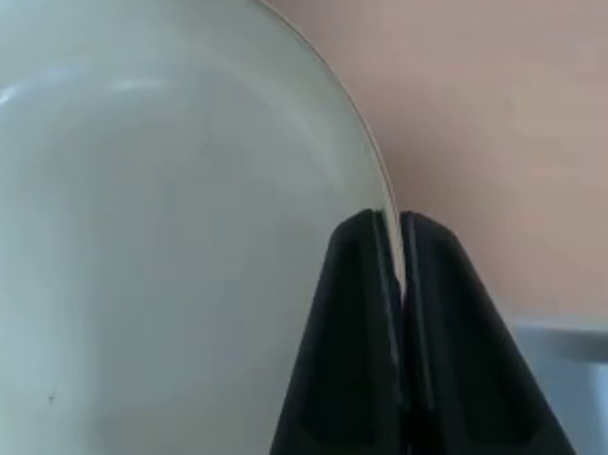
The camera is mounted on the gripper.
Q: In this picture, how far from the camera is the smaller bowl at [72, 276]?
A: 18.4 centimeters
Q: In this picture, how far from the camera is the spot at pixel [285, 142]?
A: 16.5 centimeters
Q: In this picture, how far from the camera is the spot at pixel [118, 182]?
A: 18.2 centimeters
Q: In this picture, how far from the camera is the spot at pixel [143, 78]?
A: 17.8 centimeters
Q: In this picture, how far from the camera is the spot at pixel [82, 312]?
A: 18.3 centimeters
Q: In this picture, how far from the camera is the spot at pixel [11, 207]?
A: 18.9 centimeters
